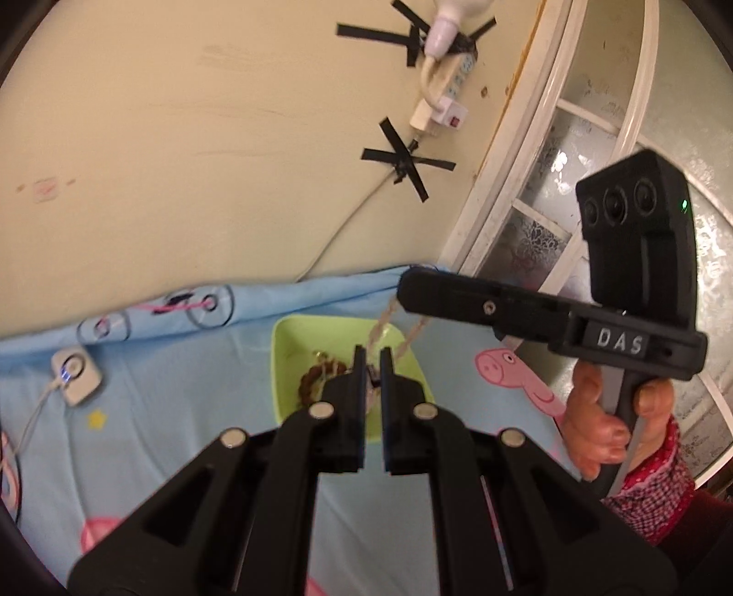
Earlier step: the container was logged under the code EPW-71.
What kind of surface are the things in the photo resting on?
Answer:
A light blue printed cloth
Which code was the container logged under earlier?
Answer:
The container was logged under the code EPW-71.
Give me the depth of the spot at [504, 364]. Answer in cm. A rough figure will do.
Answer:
47 centimeters
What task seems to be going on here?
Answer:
Moving stringy items at a green container with grippers
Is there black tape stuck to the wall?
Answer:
Yes, in several strips
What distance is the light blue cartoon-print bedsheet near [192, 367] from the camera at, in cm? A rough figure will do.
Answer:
29 centimeters
